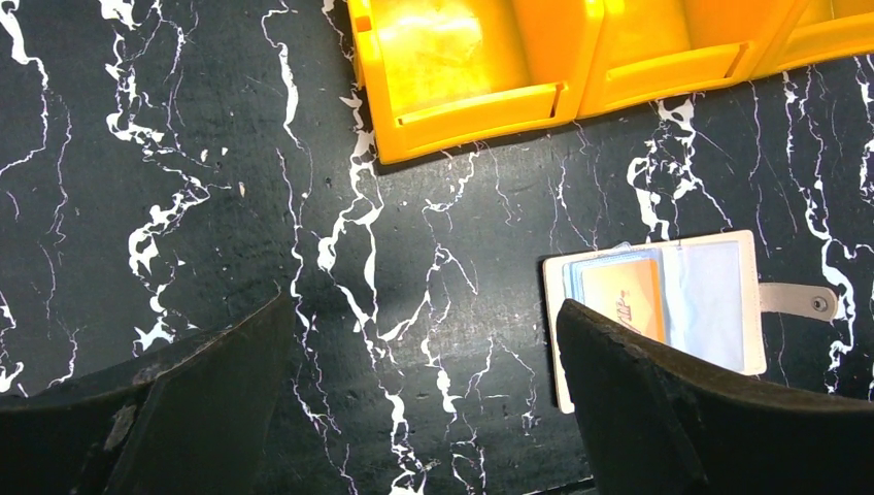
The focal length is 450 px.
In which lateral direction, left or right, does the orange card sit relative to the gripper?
right
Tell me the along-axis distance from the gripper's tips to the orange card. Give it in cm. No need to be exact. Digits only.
9
